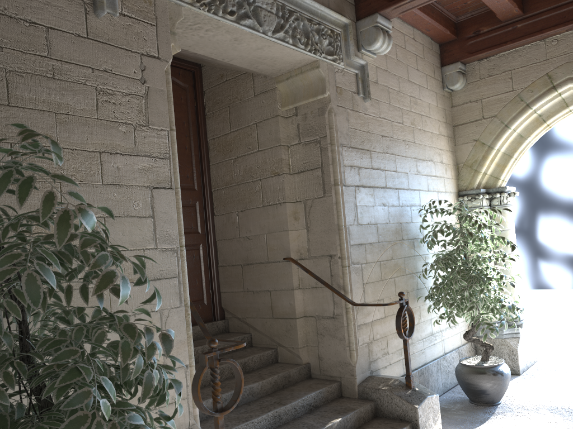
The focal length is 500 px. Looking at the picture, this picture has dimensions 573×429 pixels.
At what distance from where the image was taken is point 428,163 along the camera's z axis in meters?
4.36

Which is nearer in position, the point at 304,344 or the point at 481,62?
the point at 304,344

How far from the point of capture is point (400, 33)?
4157 millimetres

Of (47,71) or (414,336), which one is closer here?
(47,71)

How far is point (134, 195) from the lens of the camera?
6.96 feet

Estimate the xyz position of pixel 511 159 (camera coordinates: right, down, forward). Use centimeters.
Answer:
(211, -73, 464)

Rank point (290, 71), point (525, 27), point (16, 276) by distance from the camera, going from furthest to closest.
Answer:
point (525, 27) → point (290, 71) → point (16, 276)

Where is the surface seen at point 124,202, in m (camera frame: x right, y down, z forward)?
(-0.68, -0.15, 2.08)

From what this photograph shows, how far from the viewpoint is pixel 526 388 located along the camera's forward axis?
4098 mm

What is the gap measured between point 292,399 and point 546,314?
8.69 meters

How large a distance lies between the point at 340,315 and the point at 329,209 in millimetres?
710

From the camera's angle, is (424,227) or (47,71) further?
(424,227)

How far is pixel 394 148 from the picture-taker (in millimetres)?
3908

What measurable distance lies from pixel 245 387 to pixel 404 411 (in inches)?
38.6

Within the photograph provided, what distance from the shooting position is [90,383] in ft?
3.73

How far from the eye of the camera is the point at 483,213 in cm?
389

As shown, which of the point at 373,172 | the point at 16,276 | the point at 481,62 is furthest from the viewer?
the point at 481,62

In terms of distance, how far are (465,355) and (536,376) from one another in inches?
24.1

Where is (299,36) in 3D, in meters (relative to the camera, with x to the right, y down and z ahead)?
(0.08, -1.24, 3.04)

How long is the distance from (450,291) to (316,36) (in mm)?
2084

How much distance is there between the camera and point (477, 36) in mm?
4518

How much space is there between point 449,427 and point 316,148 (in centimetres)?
213

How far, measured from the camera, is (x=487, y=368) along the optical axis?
3.71 metres
